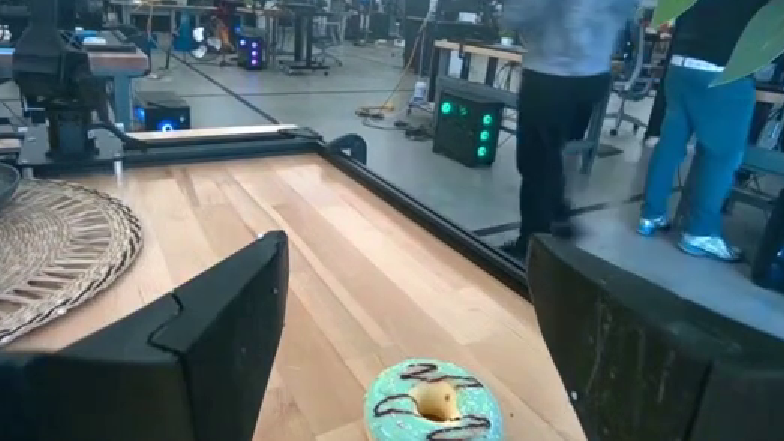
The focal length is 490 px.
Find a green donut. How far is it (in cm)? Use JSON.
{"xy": [430, 407], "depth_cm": 29.3}
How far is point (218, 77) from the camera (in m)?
5.145
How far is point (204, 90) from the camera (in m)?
4.658
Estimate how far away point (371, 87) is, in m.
5.338
